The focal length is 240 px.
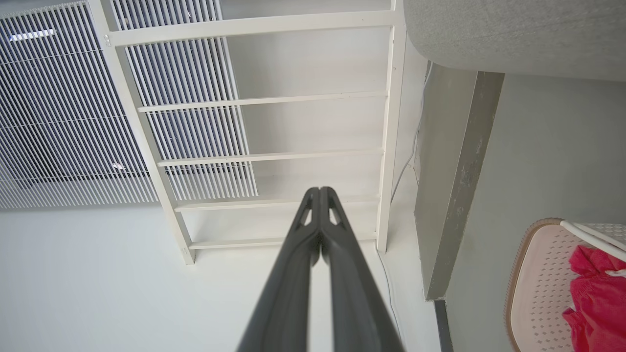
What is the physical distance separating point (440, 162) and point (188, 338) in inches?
46.31

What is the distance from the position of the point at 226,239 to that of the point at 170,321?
0.393 m

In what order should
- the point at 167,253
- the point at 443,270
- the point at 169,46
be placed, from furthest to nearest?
the point at 167,253, the point at 443,270, the point at 169,46

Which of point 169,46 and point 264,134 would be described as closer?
point 169,46

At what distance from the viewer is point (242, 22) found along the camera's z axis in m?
0.671

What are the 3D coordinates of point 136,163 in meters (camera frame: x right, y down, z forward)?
(-0.783, -0.045, 1.022)

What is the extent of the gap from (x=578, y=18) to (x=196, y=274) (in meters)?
1.236

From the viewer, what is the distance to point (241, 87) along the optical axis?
0.967 metres

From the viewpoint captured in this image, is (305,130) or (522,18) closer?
(522,18)

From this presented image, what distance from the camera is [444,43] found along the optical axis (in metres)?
0.308

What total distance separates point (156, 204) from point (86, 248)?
37.4cm

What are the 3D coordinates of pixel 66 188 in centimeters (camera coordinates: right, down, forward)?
(-119.8, 7.3, 108.5)

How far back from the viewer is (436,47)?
0.337 metres

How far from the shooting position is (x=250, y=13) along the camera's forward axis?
840 millimetres

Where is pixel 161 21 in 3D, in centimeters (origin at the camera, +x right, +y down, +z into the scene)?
(-46.6, -45.9, 69.7)

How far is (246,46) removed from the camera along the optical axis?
0.906 meters

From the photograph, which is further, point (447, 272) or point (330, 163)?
point (330, 163)

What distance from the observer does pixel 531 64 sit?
8.66 inches

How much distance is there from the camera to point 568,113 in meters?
0.434

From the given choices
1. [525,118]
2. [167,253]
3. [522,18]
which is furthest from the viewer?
[167,253]

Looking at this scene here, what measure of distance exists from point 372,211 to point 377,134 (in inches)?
13.56

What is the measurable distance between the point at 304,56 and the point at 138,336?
4.319 ft

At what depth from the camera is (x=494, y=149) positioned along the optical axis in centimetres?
64.5
